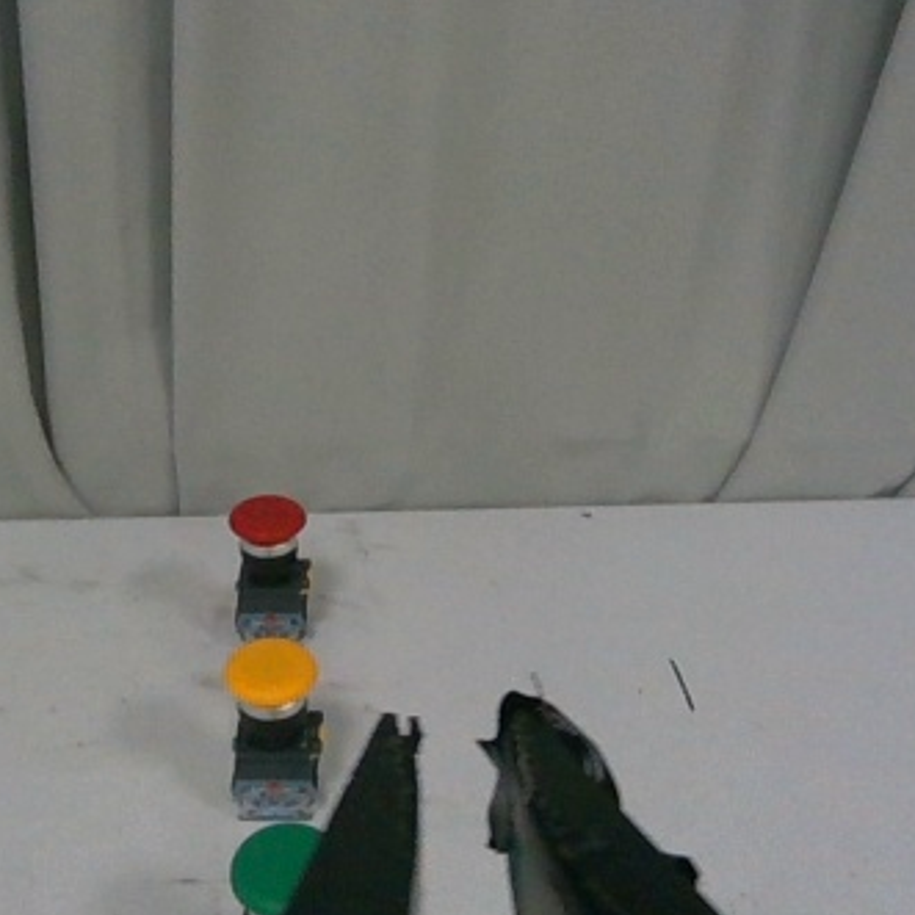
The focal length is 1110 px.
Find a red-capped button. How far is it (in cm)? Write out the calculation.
Location: (269, 521)
Edges: (230, 521), (305, 521)
Span in the image = 305 - 230 = 75 px
Physical span ≈ 3.7 cm
Depth = focal length × physical span / span in the image = 1110 × 3.7 / 75 = 54.8 cm
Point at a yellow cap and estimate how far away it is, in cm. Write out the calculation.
Location: (269, 673)
Edges: (225, 674), (316, 674)
Span in the image = 316 - 225 = 91 px
Physical span ≈ 3.7 cm
Depth = focal length × physical span / span in the image = 1110 × 3.7 / 91 = 45.1 cm
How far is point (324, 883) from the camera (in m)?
0.076
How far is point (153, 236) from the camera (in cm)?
55.9
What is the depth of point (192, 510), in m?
0.680
